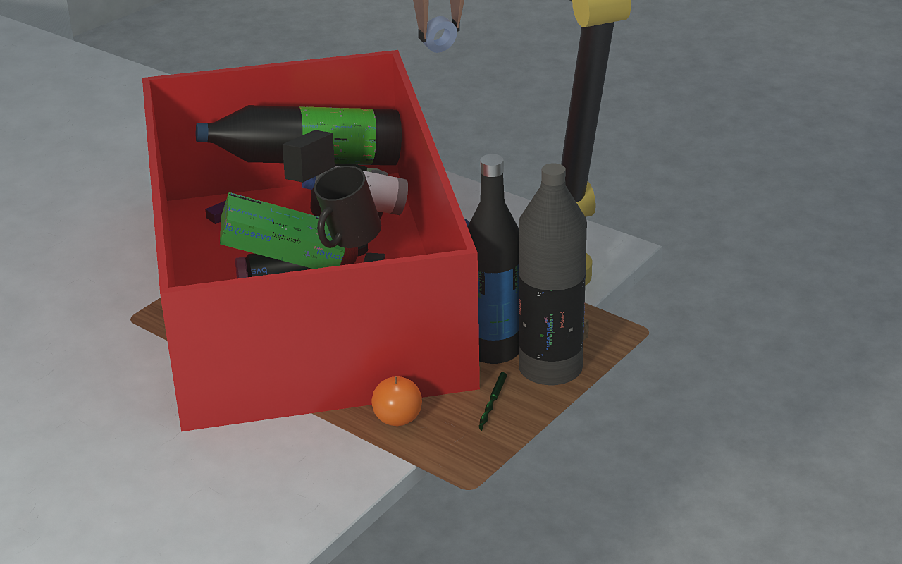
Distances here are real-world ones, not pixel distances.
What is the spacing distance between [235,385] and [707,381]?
1.71m

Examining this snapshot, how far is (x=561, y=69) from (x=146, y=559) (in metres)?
3.17

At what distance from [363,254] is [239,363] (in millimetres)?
426

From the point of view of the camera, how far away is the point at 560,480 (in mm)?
3280

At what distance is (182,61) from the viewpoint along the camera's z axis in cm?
493.1

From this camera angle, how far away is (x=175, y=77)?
2445mm

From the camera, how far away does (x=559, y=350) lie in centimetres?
211.3

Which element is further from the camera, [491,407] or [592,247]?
[592,247]

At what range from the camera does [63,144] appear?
2729 millimetres

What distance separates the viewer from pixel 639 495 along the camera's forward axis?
323.5 cm

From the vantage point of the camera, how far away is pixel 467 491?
128.27 inches

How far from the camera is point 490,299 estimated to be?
2.13 m

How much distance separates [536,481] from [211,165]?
1102 millimetres

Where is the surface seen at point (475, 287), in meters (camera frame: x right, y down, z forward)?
(0.031, 0.008, 2.047)

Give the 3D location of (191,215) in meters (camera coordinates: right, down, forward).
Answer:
(-0.412, -0.106, 2.522)

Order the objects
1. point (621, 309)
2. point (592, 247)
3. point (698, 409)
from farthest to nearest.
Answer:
point (621, 309) > point (698, 409) > point (592, 247)

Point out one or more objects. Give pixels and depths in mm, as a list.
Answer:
- box (276, 233): 2203 mm

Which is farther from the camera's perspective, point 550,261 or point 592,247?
point 592,247
